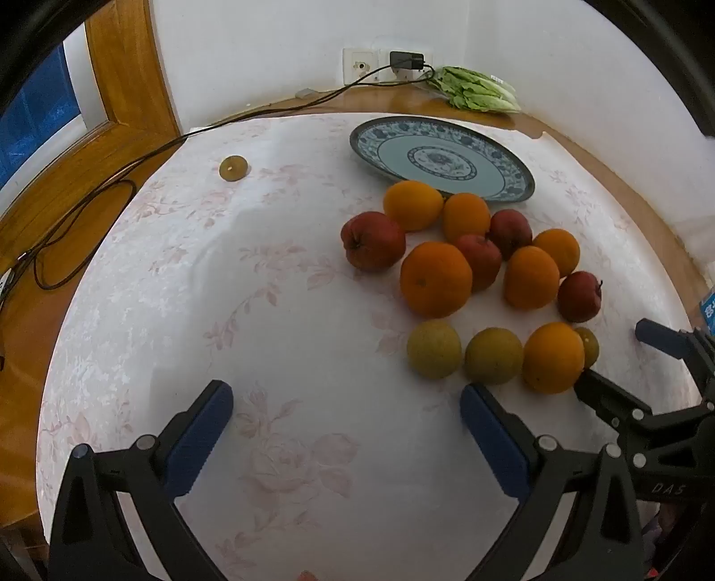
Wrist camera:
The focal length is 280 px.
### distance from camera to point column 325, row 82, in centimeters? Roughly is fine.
40 centimeters

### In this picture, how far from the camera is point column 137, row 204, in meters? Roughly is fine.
0.20 meters

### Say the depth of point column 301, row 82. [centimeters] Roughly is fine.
38 centimeters

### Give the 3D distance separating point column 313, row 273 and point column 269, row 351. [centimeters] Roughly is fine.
5 centimeters

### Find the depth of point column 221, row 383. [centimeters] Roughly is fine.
10 centimeters

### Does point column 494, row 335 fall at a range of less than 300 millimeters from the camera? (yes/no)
Yes

